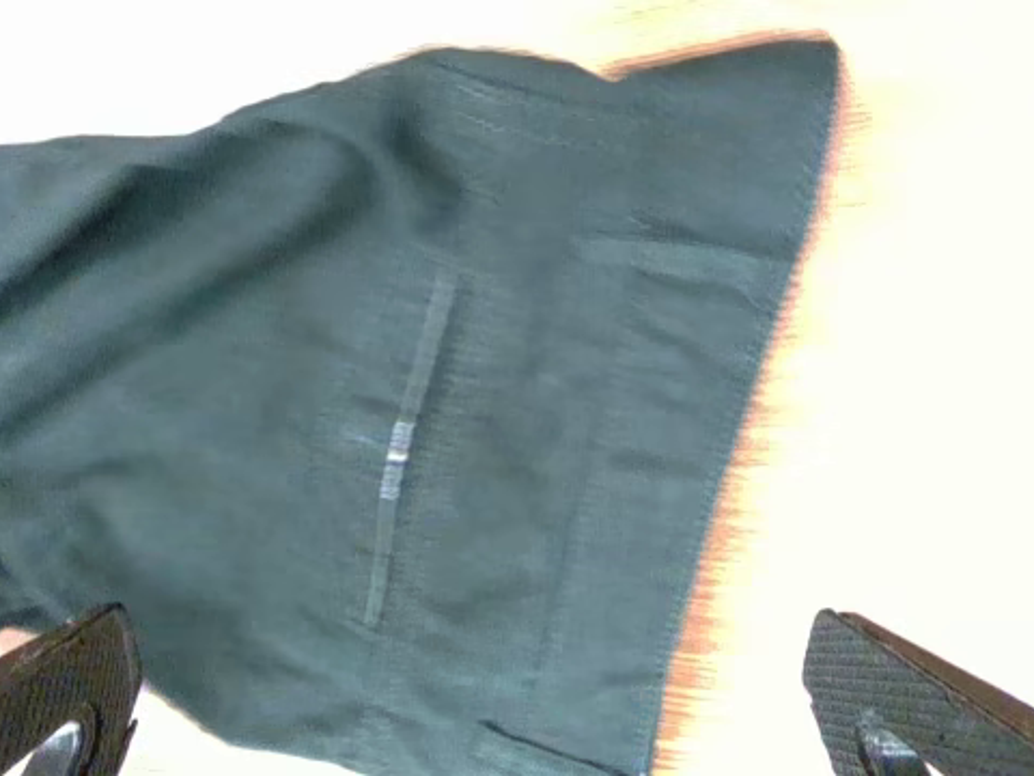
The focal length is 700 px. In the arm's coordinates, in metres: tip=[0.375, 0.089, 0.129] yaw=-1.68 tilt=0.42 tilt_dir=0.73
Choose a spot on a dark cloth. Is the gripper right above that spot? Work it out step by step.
Dark cloth: at (285, 376)
Going straight down, the gripper lands at: (623, 431)
Error right in the image ≈ -0.128 m
Error up in the image ≈ 0.011 m
Image right, in the arm's axes = (cos(yaw), sin(yaw)) = (cos(-1.68), sin(-1.68)) = (-0.109, -0.994)
Image up, in the arm's axes = (-sin(yaw), cos(yaw)) = (0.994, -0.109)
Move = error right * image right + error up * image up = -0.128 * (-0.109, -0.994) + 0.011 * (0.994, -0.109) = (0.025, 0.126) m
Target = tip + move = (0.375, 0.089) + (0.025, 0.126) = (0.400, 0.215) m
Length of the move = sqrt(0.025^2 + 0.126^2) = 0.128 m
Lined up (within 0.02 m)? 0.128 >= 0.02, so no
